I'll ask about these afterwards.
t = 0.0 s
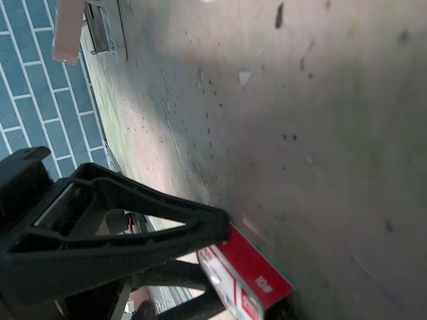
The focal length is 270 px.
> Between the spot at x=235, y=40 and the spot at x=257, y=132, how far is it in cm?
2.7
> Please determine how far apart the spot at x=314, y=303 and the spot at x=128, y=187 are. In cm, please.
7.9
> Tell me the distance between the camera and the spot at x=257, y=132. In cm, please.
8.3
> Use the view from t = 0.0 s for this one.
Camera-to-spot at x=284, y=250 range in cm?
8.7
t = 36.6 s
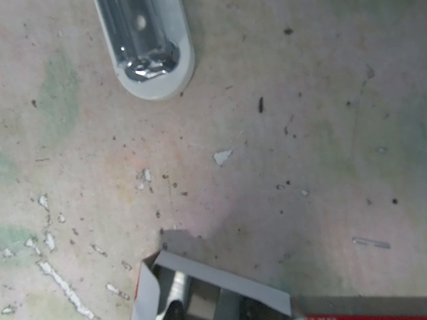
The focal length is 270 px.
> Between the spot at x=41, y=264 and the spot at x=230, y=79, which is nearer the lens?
spot at x=230, y=79
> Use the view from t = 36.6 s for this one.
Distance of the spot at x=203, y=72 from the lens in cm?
9.4
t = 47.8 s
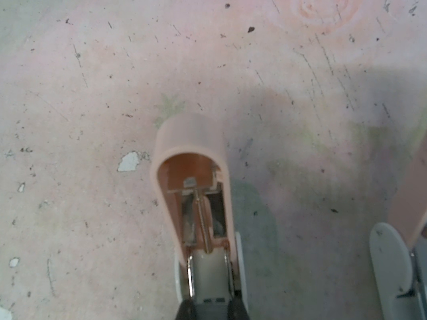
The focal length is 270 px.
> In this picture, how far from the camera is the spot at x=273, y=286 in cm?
12.4
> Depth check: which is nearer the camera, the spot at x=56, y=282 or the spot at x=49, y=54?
spot at x=56, y=282
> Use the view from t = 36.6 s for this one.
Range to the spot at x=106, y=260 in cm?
11.0
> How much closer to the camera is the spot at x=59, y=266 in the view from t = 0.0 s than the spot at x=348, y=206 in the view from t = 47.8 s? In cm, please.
5.0
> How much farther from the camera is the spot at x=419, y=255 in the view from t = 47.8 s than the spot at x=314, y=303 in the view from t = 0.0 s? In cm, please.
2.5
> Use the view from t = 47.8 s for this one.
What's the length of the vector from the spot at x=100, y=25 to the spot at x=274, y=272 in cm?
16.7
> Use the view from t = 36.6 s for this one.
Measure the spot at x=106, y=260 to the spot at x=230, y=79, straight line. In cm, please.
8.4
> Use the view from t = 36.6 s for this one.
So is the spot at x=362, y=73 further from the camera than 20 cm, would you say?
no
